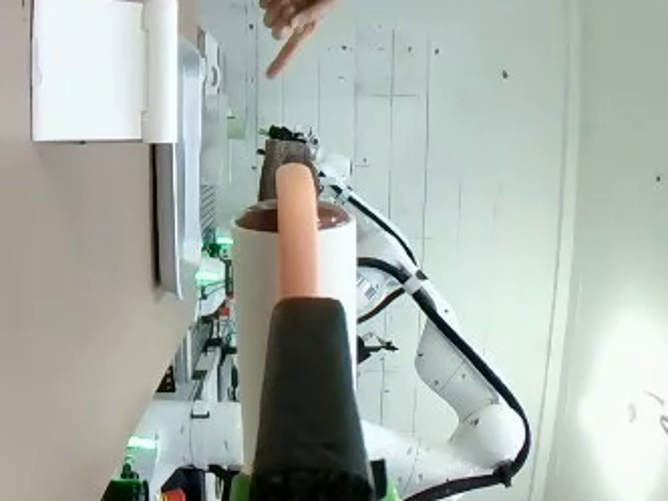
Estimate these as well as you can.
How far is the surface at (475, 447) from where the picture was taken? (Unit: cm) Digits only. 115.5
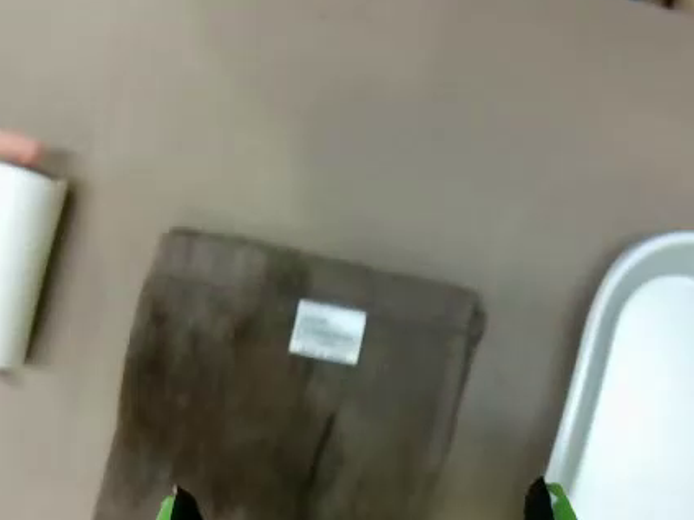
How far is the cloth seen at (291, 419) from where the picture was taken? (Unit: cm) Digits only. 26.1
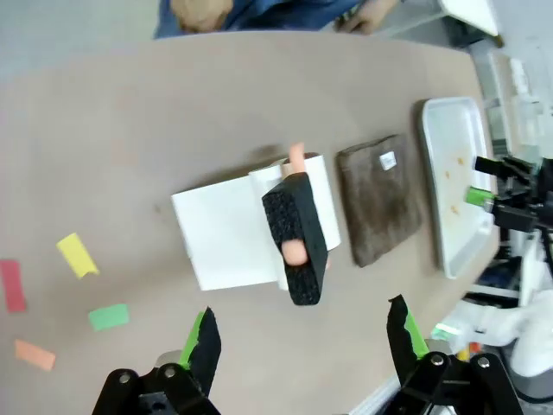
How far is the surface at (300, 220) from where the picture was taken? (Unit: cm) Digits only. 19.5
